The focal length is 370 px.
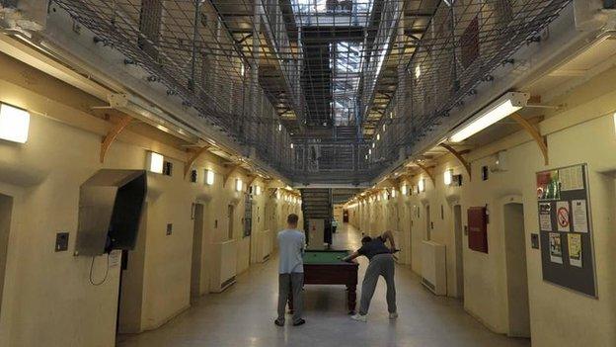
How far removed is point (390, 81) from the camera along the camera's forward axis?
35.2 ft

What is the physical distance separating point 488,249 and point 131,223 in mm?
4449

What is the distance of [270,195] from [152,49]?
8.70m

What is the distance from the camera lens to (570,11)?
80.4 inches

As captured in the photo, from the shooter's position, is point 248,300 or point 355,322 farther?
point 248,300

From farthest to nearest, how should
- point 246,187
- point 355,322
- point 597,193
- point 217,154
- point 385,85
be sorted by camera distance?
point 385,85 → point 246,187 → point 217,154 → point 355,322 → point 597,193

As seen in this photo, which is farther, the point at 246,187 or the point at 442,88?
the point at 246,187

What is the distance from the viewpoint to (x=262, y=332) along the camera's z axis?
15.6 ft

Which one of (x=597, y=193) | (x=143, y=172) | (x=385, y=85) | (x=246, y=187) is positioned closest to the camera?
(x=597, y=193)

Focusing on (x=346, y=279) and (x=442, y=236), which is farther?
(x=442, y=236)

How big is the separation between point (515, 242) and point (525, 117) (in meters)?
1.76

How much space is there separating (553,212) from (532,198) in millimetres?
436

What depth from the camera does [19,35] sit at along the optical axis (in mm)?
1750

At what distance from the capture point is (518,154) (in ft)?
13.8

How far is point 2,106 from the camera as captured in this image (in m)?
2.41

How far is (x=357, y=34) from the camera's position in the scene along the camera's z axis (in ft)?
28.3

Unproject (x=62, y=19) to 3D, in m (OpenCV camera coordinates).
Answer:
(-1.39, -0.87, 2.09)

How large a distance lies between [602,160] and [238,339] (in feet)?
13.6

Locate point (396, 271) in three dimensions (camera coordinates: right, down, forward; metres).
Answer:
(2.27, 2.51, 9.48)

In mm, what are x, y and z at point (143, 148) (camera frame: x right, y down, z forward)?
(-1963, -295, 4414)

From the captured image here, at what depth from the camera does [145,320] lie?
4.77m

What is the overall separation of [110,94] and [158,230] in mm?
2645

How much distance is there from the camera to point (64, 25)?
2.08 m
